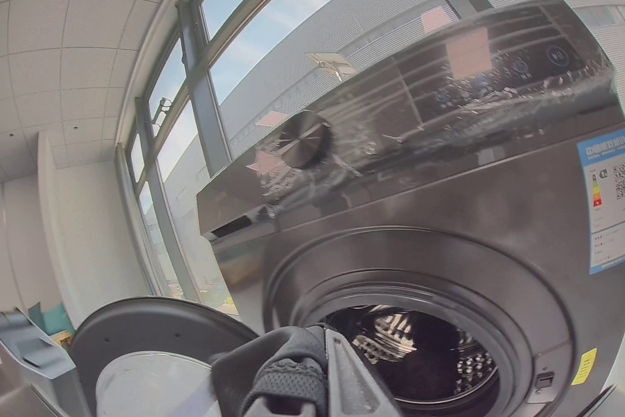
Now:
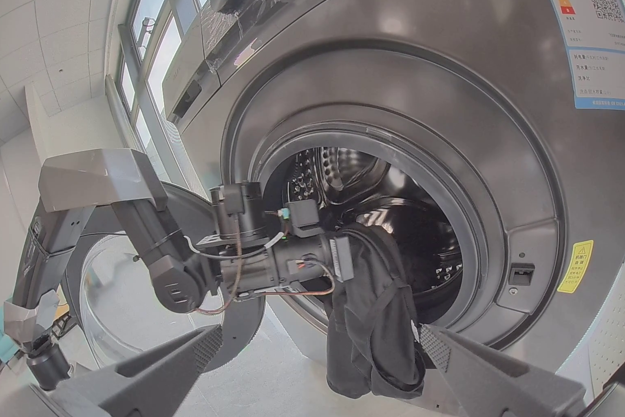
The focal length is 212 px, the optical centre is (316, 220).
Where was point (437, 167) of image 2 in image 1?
[484, 321]
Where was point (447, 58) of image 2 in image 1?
[501, 249]
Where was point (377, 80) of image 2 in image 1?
[442, 259]
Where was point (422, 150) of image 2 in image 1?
[473, 310]
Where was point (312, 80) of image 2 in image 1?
[380, 249]
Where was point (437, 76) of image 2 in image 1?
[492, 260]
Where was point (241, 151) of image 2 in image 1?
[291, 288]
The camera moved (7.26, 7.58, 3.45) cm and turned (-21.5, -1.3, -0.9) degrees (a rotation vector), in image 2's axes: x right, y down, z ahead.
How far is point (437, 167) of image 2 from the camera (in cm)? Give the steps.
Match in image 1: (484, 321)
Lens distortion: too large to triangulate
Depth ≈ 14.5 cm
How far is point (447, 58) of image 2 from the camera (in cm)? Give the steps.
Match in image 1: (501, 249)
Lens distortion: too large to triangulate
Depth ≈ 10.0 cm
